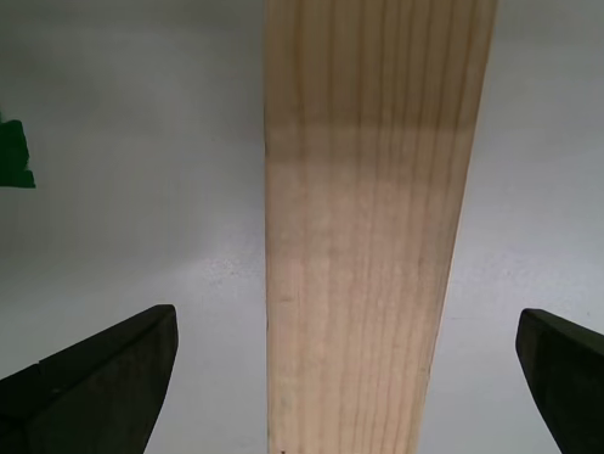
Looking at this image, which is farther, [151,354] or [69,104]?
[69,104]

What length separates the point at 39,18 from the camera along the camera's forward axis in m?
0.139

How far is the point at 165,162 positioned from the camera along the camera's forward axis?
155 millimetres

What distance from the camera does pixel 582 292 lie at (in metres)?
0.164

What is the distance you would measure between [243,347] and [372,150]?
0.122m

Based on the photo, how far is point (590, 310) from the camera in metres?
0.167

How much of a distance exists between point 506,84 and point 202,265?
0.114 metres

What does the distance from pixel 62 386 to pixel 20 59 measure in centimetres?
11.6

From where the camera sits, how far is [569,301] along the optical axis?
16.6cm

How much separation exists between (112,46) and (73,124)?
2.8cm

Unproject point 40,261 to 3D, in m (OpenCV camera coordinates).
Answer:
(-0.095, 0.012, 0.173)

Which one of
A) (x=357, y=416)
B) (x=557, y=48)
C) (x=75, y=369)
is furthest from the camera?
(x=557, y=48)

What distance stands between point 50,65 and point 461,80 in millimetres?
123

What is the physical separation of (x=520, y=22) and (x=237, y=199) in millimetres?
98

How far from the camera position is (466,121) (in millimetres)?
82

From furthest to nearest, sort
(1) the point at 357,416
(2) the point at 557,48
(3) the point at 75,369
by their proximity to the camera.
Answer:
1. (2) the point at 557,48
2. (1) the point at 357,416
3. (3) the point at 75,369

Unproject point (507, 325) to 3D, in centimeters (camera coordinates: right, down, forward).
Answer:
(7.6, 3.6, 17.2)

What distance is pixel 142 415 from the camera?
0.294ft

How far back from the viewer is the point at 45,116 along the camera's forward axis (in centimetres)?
15.0

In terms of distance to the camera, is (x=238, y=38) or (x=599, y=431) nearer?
(x=599, y=431)

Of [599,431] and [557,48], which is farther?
[557,48]

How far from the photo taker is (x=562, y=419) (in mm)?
90

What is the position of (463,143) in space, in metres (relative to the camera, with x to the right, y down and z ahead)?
(0.028, -0.015, 0.084)
